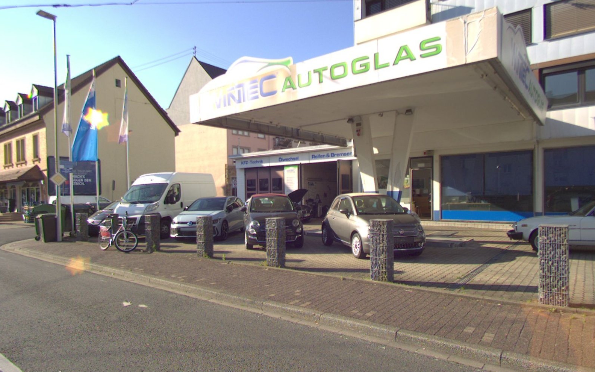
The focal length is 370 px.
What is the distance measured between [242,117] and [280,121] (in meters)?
1.61

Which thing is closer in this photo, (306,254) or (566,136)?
(306,254)

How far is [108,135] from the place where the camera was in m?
30.2

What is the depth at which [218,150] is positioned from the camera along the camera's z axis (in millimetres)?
41436

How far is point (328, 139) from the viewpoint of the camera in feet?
56.2

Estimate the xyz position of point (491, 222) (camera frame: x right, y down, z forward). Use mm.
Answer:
(7770, 1428, 15548)

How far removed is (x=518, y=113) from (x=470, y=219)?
188 inches

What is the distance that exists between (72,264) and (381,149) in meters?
13.3

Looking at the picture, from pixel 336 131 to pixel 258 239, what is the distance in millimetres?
7357

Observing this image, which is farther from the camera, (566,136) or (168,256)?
(566,136)

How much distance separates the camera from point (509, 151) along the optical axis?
15309mm

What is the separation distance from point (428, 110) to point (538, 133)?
16.4 ft

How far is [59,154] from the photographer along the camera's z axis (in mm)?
27061

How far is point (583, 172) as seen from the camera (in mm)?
13949

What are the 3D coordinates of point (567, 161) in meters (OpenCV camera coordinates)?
(9.77, -0.86, 14.23)

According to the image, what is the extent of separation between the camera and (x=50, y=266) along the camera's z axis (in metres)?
9.01

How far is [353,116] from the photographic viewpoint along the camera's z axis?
12.7 meters

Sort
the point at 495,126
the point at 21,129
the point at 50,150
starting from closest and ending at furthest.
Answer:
the point at 495,126, the point at 50,150, the point at 21,129

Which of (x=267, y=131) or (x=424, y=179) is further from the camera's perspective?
(x=424, y=179)

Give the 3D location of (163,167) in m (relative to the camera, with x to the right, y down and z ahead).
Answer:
(-12.52, -1.71, 34.35)

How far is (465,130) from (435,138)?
119cm

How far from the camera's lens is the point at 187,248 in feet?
36.1

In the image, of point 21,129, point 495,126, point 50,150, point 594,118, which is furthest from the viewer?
point 21,129
